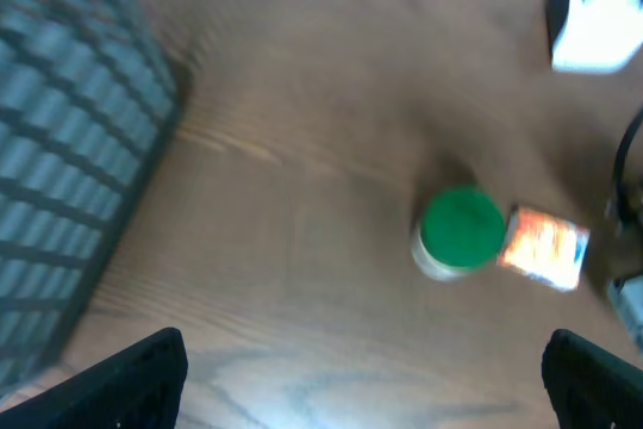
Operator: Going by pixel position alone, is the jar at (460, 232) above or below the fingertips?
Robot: above
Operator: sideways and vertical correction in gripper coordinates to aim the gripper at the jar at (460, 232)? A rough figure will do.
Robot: right: 8cm / down: 8cm
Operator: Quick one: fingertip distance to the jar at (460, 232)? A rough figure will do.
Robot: 23cm
